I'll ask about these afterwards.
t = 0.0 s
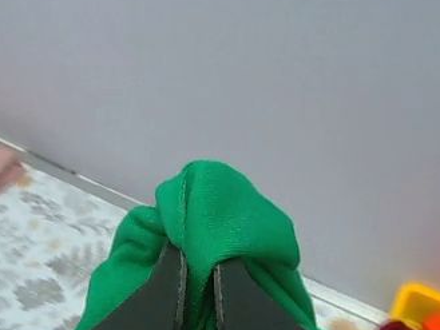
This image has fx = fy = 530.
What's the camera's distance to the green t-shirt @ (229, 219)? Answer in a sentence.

I'd say 12.3 cm.

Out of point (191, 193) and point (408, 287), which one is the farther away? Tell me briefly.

Looks like point (408, 287).

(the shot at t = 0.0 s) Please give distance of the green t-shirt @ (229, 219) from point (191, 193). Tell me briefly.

About 1.1 cm.

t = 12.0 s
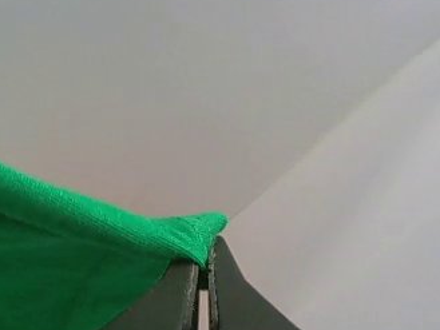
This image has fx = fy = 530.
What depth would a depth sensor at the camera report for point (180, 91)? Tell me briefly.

Estimated at 68.6 cm.

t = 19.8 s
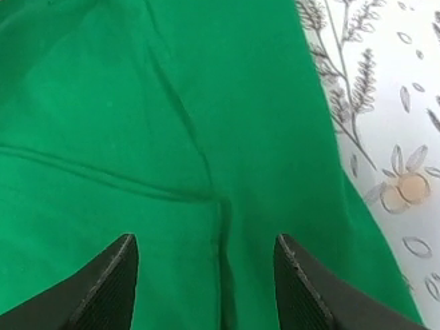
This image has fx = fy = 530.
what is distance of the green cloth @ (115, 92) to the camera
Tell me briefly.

About 23.6 cm.

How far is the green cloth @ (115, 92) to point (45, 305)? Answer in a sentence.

It's about 15.5 cm.

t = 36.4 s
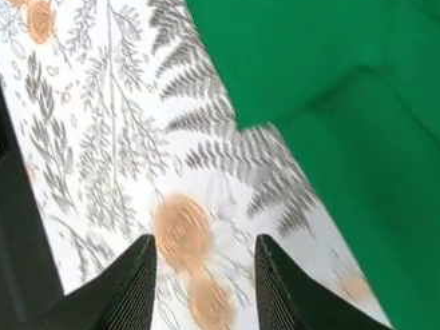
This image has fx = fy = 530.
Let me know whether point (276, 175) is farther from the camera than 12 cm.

yep

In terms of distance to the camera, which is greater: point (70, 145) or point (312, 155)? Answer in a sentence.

My answer is point (70, 145).

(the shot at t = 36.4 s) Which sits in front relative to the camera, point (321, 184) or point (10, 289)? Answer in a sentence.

It's point (321, 184).

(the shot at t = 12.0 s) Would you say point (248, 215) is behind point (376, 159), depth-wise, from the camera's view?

yep

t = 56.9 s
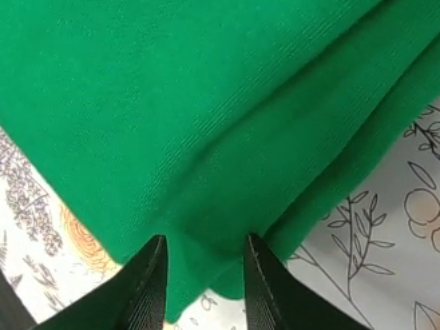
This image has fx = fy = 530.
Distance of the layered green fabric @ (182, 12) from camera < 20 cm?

yep

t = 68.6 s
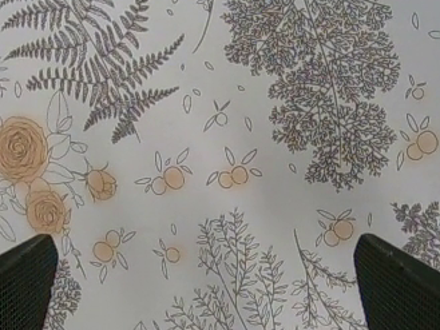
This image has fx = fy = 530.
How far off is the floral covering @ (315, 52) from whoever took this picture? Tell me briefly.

Roughly 27.2 cm.

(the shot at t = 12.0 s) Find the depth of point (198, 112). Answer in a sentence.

That's 70.2 cm.

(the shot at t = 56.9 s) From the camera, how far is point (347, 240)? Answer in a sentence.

Its depth is about 14.8 cm.

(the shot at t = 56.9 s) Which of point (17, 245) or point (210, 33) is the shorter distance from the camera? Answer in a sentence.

The nearer one is point (210, 33).

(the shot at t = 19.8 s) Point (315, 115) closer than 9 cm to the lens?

nope

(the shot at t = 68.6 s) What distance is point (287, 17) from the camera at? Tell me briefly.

Depth: 27.5 cm.

